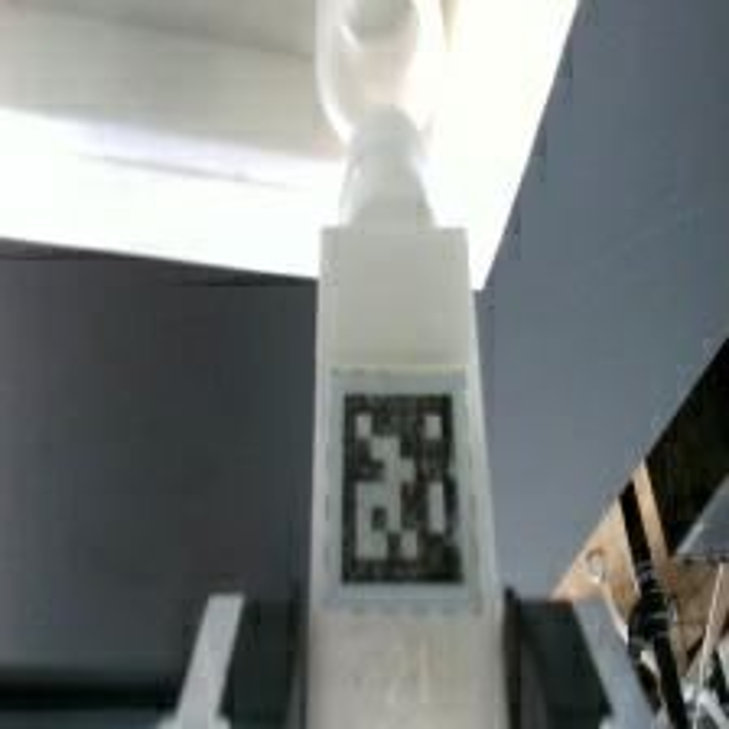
If I'm looking through this camera, how far away is the point at column 89, row 122? No need to be exact.
Looks like 135 mm.
depth check: the point at column 187, row 297 beyond the point at column 610, row 392?
No
Which would the camera see as farther away: the point at column 167, row 125 or the point at column 590, row 574?
I'd go with the point at column 590, row 574.
Q: distance between the point at column 209, row 161 and the point at column 167, row 655? No need to be exact.
Roughly 307 mm in a straight line.
